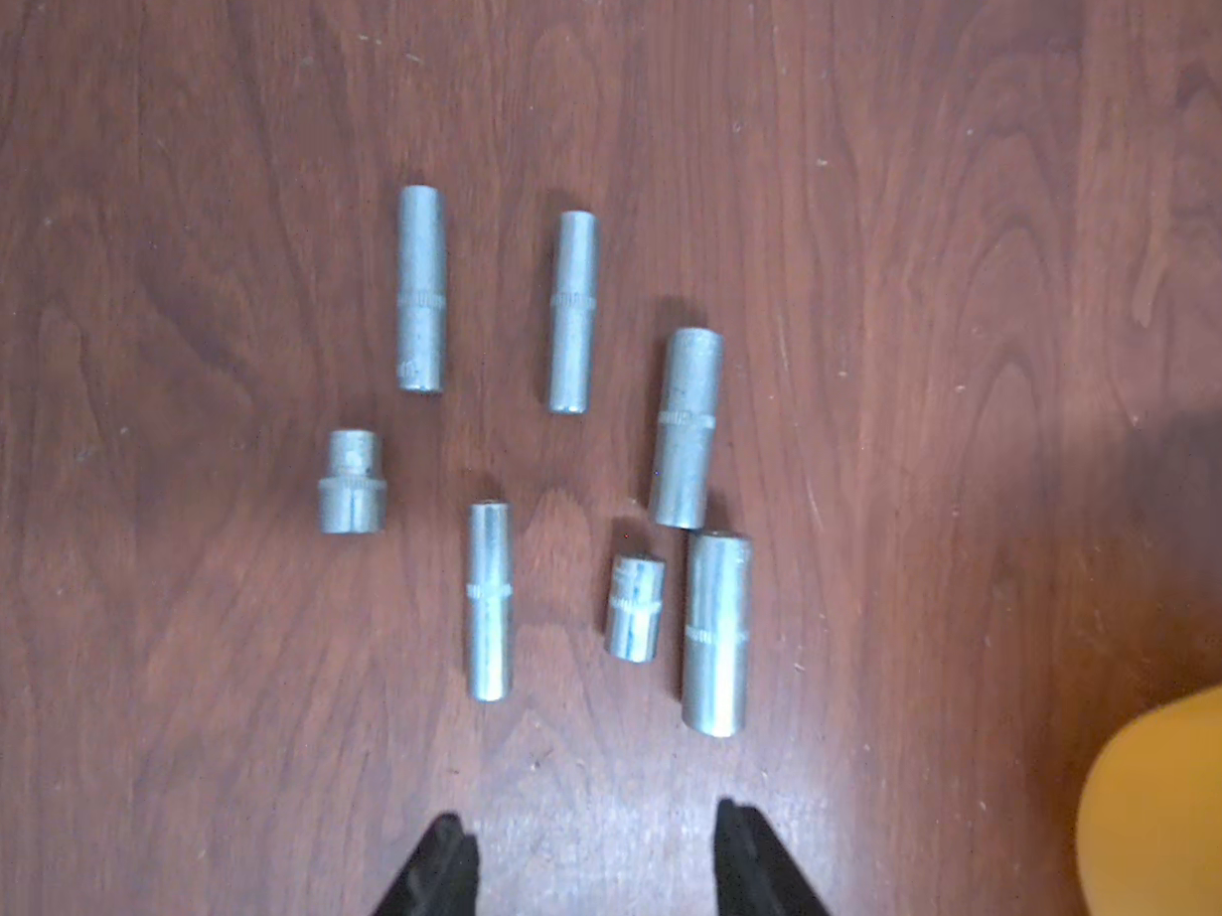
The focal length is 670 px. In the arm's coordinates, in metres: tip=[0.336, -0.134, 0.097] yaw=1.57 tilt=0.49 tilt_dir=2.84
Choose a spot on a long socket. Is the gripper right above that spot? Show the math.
Long socket: pixel (488, 635)
Going straight down, the gripper lands at: (557, 640)
Offset right in the image: about -0.018 m
Offset up in the image: about 0.005 m
Image right, in the arm's axes = (cos(yaw), sin(yaw)) = (cos(1.57), sin(1.57)) = (0.001, 1.000)
Image up, in the arm's axes = (-sin(yaw), cos(yaw)) = (-1.000, 0.001)
Move = offset right * image right + offset up * image up = -0.018 * (0.001, 1.000) + 0.005 * (-1.000, 0.001) = (-0.005, -0.018) m
New position = tip + move = (0.336, -0.134) + (-0.005, -0.018) = (0.331, -0.152) m
Distance to move = sqrt((-0.005)^2 + (-0.018)^2) = 0.019 m
Lined up (within 0.02 m)? 0.019 < 0.02, so yes
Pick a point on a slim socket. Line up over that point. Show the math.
Slim socket: pixel (687, 419)
Going straight down, the gripper lands at: (557, 640)
Offset right in the image: about 0.033 m
Offset up in the image: about 0.055 m
Image right, in the arm's axes = (cos(yaw), sin(yaw)) = (cos(1.57), sin(1.57)) = (0.001, 1.000)
Image up, in the arm's axes = (-sin(yaw), cos(yaw)) = (-1.000, 0.001)
Move = offset right * image right + offset up * image up = 0.033 * (0.001, 1.000) + 0.055 * (-1.000, 0.001) = (-0.055, 0.033) m
New position = tip + move = (0.336, -0.134) + (-0.055, 0.033) = (0.281, -0.101) m
Distance to move = sqrt((-0.055)^2 + 0.033^2) = 0.064 m
Lined up to begin with (within 0.02 m)? 0.064 >= 0.02, so no
